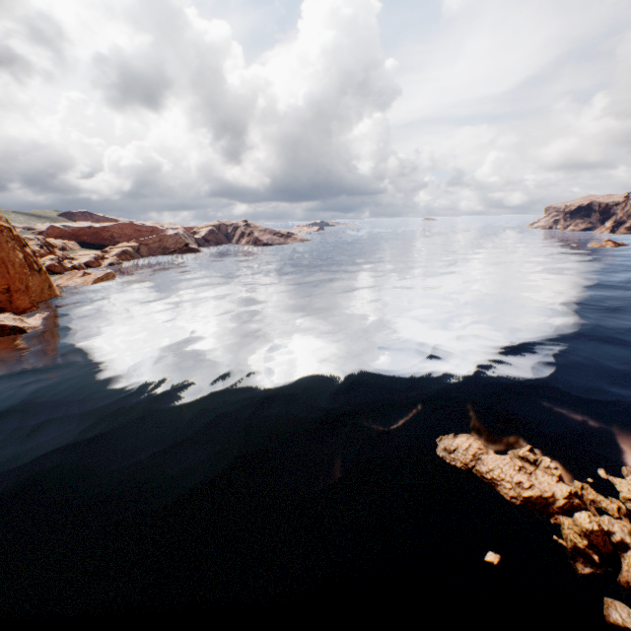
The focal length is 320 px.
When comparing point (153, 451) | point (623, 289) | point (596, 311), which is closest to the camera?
point (153, 451)

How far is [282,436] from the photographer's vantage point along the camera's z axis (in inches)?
723

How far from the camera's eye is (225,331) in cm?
3541

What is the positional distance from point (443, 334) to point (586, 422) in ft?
47.5

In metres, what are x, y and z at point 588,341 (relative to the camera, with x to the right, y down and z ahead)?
(25.22, 2.42, 29.19)

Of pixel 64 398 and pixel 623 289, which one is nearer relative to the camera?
pixel 64 398

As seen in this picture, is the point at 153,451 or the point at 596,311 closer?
the point at 153,451

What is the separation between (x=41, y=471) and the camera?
53.8 ft

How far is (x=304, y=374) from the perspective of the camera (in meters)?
25.3

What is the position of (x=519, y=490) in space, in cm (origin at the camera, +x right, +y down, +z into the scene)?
(883, 759, 1368)

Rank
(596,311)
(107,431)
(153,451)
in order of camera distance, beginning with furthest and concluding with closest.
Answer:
1. (596,311)
2. (107,431)
3. (153,451)

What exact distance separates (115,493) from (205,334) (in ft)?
68.7

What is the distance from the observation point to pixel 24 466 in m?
16.8

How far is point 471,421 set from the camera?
19.0m

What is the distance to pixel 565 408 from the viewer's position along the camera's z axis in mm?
19781

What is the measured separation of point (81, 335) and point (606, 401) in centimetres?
4820

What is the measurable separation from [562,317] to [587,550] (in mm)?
31236

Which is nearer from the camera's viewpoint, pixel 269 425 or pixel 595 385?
pixel 269 425

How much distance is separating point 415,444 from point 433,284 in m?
40.7

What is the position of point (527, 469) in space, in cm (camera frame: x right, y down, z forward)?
(976, 709, 1449)

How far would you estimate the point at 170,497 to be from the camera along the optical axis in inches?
574

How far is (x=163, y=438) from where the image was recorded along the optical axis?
18.6 meters

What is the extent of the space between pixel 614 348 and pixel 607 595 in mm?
24769
